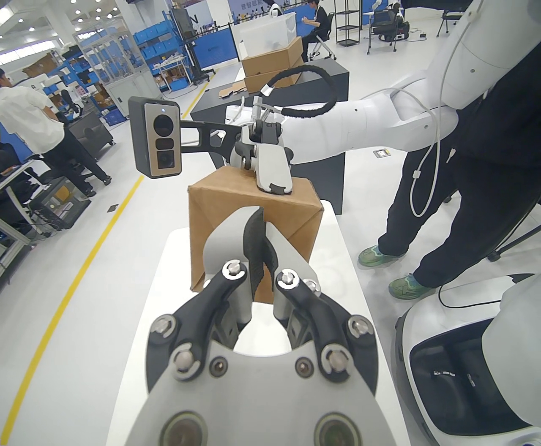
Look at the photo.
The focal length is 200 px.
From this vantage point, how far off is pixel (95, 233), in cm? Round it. 201
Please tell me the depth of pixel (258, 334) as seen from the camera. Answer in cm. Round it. 46
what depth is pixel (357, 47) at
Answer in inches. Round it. 165
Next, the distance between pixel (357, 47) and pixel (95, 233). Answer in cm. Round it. 594
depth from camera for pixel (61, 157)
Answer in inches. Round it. 92
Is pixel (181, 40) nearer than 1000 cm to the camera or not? Yes
